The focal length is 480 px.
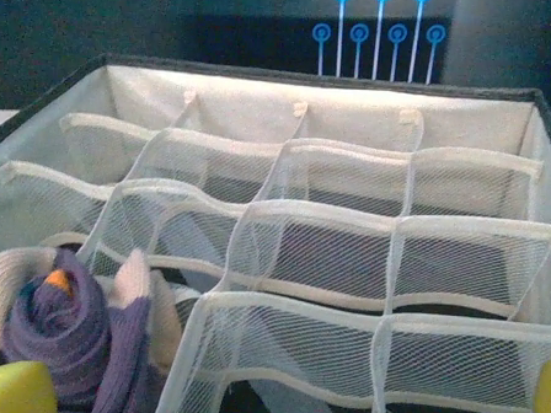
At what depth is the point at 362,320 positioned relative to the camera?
19.8 cm

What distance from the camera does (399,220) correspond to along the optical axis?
9.60 inches

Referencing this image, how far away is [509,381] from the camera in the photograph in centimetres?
20.9

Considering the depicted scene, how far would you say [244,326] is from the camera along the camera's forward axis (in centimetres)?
22.4

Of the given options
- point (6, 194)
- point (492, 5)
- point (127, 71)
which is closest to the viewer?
point (6, 194)

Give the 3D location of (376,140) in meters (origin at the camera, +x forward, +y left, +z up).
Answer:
(0.342, -0.072, 0.047)

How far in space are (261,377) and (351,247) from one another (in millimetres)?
86

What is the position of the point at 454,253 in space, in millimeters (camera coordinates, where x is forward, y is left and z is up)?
(263, -99, -26)

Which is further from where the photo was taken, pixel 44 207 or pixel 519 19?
pixel 519 19

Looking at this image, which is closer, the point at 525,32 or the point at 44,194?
the point at 44,194

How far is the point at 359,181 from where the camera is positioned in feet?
1.057

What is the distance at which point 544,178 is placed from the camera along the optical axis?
0.264m

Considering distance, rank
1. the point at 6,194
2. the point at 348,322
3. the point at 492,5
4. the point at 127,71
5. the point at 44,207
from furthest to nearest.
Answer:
the point at 492,5 > the point at 127,71 > the point at 44,207 > the point at 6,194 > the point at 348,322

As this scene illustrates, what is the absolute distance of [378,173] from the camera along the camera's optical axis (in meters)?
0.308

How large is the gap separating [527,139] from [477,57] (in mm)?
194

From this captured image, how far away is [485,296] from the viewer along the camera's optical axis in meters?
0.280

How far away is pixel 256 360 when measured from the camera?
0.797 feet

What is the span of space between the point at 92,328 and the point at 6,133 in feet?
0.546

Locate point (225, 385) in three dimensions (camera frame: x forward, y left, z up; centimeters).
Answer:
(24.8, 2.5, -9.2)

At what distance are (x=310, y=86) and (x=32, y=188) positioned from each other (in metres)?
0.192

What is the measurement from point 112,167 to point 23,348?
20.7 centimetres

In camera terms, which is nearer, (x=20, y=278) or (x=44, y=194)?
(x=20, y=278)

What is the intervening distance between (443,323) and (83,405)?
0.466 feet
